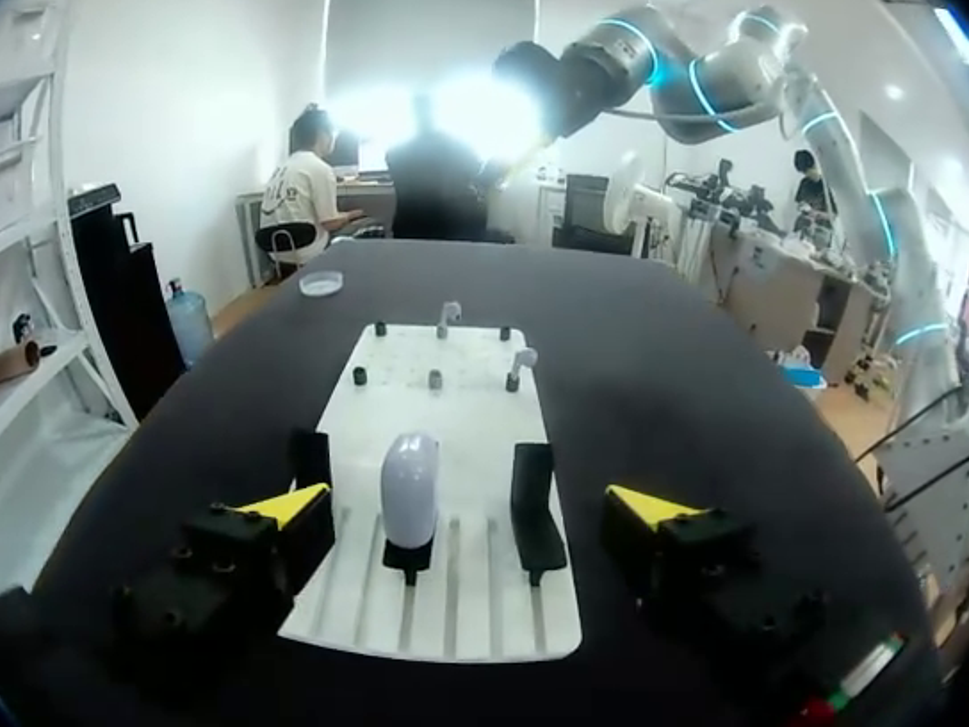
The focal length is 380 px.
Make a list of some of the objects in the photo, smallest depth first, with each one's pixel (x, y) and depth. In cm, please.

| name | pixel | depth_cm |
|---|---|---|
| black plastic bracket | [410, 562] | 14.3 |
| white plastic board | [476, 603] | 14.6 |
| black plastic bracket | [540, 544] | 15.2 |
| black plastic bracket | [309, 451] | 18.1 |
| white fan | [627, 202] | 123.3 |
| blue water bottle | [191, 323] | 139.7 |
| black office chair | [291, 237] | 156.1 |
| black office chair | [583, 227] | 164.8 |

